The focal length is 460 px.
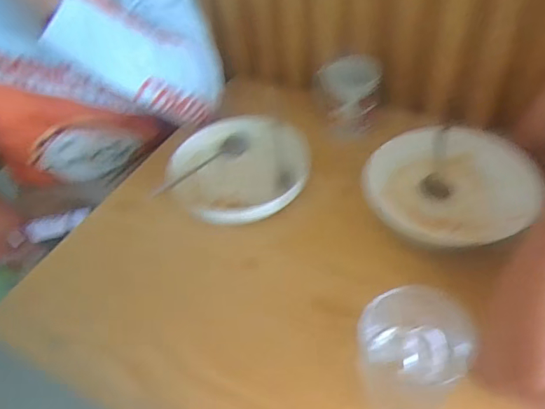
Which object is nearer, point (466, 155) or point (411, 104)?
point (466, 155)

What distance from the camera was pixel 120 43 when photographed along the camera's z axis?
62.0cm

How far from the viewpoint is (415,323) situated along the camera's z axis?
0.429 meters

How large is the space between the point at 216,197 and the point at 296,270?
15.1 centimetres

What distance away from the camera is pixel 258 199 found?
0.619 m

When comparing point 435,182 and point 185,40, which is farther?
point 185,40

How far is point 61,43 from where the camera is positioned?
22.87 inches

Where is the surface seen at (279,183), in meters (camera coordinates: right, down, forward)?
(0.009, -0.030, 0.645)

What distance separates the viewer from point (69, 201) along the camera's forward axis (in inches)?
36.01

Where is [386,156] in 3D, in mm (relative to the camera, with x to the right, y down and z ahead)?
(147, -62, 593)

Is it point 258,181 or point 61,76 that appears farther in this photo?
point 61,76

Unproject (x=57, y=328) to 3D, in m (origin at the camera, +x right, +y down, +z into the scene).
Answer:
(-0.248, 0.143, 0.530)

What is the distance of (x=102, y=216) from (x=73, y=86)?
275mm

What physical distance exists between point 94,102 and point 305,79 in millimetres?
377

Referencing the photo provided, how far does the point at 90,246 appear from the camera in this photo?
0.637 metres

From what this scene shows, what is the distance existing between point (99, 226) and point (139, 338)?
0.199 m

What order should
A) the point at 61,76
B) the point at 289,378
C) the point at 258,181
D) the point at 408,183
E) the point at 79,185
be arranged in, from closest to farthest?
1. the point at 289,378
2. the point at 408,183
3. the point at 258,181
4. the point at 61,76
5. the point at 79,185

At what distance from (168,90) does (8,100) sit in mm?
352

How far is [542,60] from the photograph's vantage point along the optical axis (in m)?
0.610

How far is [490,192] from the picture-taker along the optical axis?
0.548 m

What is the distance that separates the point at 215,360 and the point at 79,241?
10.42 inches

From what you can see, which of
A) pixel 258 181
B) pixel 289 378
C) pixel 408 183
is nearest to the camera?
pixel 289 378

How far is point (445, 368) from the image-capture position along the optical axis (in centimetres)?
41.7
